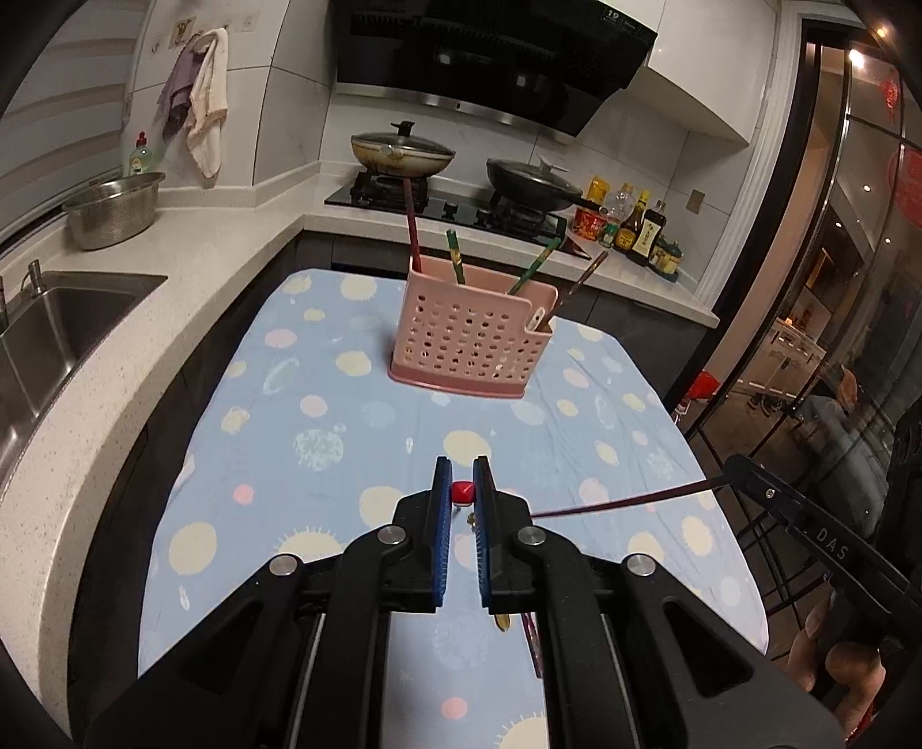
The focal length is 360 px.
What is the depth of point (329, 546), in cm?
25.6
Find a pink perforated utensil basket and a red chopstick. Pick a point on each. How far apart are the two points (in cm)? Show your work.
Pink perforated utensil basket: at (462, 339), depth ≈ 41.1 cm
Red chopstick: at (414, 250), depth ≈ 38.7 cm
Gap across the image ≈ 11.5 cm
Depth gap = 41.1 − 38.7 = 2.4 cm
Straight-line distance = √(gap across the image² + depth gap²) = √(11.5² + 2.4²) = 11.7 cm
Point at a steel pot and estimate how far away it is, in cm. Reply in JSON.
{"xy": [398, 154], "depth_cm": 79.8}
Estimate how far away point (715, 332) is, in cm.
105.2
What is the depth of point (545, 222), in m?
1.076
